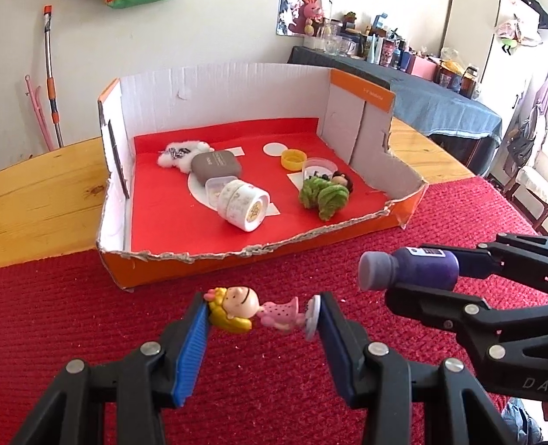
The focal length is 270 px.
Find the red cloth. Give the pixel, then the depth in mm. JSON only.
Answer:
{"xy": [44, 320], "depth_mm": 137}

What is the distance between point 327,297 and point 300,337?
0.232 ft

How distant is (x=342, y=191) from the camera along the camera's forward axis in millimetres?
233

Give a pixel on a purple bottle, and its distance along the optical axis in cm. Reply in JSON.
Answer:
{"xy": [412, 272], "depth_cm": 12.5}

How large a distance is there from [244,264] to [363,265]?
9.8cm

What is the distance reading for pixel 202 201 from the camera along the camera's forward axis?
24.9cm

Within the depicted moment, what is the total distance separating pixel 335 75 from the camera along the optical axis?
31.4 centimetres

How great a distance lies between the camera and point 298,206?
0.258 m

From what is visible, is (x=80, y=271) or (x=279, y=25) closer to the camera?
(x=80, y=271)

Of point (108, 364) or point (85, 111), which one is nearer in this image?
point (108, 364)

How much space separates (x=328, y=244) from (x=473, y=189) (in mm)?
315

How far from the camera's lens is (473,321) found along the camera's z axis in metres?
0.083

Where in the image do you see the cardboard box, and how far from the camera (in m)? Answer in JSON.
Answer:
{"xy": [219, 80], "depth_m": 0.288}

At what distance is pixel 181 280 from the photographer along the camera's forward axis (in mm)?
186

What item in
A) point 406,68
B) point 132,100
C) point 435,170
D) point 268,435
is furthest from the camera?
point 406,68

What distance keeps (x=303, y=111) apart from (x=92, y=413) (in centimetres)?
38.2

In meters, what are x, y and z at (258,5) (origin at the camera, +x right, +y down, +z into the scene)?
(-0.062, -1.020, 0.948)

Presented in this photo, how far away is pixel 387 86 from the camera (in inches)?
28.78

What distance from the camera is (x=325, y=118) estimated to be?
36.9 centimetres

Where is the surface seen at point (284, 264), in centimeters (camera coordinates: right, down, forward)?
(0.9, 3.3, 20.9)

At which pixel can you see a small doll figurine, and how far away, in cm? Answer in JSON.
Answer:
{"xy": [252, 311], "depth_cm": 10.9}
